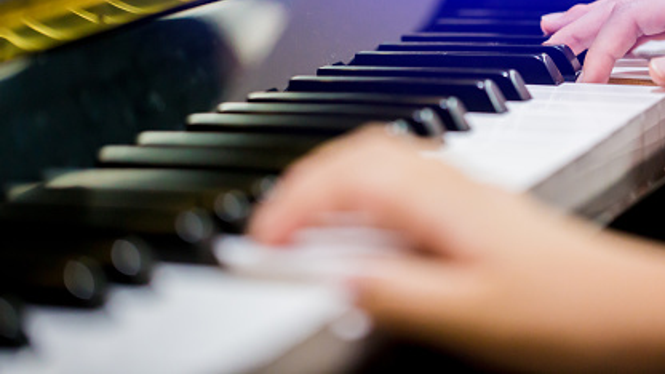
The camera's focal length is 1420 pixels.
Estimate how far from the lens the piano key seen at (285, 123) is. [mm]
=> About 520 millimetres.
